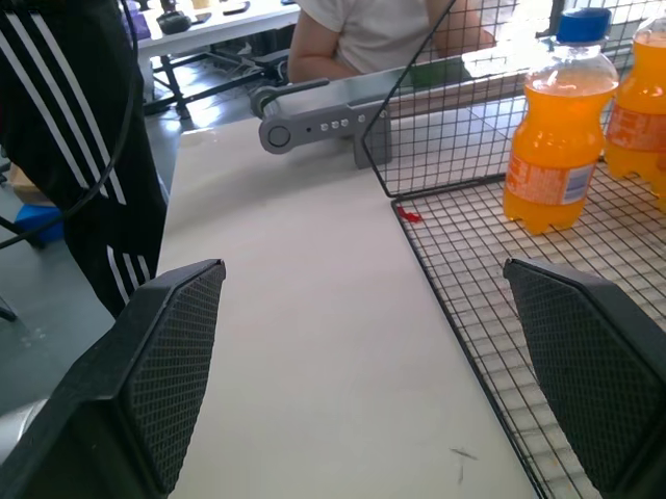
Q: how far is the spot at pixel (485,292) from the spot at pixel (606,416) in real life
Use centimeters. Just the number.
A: 24.2
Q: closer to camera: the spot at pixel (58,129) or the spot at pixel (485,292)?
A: spot at pixel (485,292)
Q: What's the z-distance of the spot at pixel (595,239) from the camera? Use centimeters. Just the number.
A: 32.5
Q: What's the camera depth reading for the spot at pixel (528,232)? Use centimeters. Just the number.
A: 34.4
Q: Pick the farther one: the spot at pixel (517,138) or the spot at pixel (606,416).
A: spot at pixel (517,138)
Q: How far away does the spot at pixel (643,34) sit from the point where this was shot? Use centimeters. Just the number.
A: 32.2
